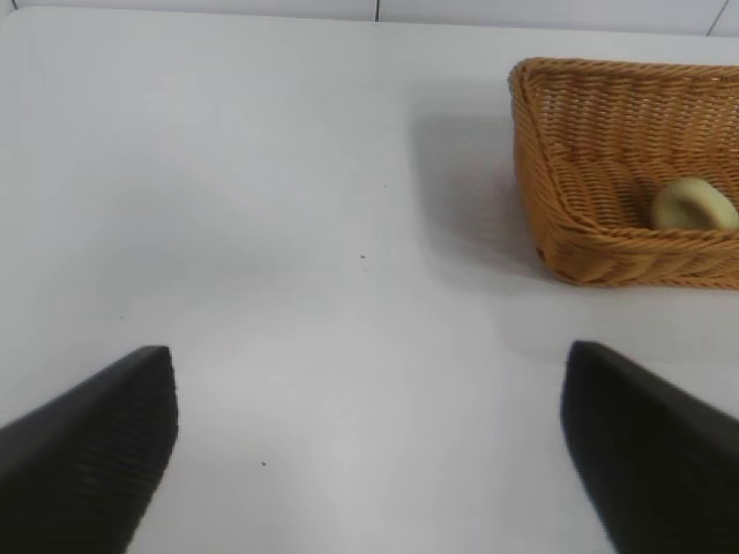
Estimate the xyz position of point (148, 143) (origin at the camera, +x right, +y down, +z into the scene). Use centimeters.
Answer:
(-19.5, -10.0, 51.1)

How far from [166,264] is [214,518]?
0.610ft

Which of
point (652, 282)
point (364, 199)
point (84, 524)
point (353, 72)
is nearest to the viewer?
point (84, 524)

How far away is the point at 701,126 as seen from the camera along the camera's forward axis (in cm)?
51.6

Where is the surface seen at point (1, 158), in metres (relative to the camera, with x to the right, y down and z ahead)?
(-0.304, -0.083, 0.487)

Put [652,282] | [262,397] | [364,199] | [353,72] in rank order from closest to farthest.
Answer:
[262,397], [652,282], [364,199], [353,72]

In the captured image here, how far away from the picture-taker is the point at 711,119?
513 millimetres

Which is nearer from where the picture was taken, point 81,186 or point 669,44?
point 81,186

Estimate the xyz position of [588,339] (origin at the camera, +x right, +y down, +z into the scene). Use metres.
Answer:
(0.146, 0.054, 0.413)

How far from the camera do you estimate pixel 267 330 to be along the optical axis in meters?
0.399

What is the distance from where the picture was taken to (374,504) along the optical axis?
33.0 cm

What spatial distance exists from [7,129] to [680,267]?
0.536m

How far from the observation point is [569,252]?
0.381m

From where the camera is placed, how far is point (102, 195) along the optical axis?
0.470 metres

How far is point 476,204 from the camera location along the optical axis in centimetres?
49.5

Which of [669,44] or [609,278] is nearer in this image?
[609,278]

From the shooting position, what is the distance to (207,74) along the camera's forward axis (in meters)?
0.578

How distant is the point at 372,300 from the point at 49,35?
445mm

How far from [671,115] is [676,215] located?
116 mm

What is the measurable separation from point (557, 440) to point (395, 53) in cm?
42.8

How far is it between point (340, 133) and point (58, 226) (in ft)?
0.793

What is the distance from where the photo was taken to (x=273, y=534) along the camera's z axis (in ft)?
1.040

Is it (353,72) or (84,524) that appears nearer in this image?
(84,524)
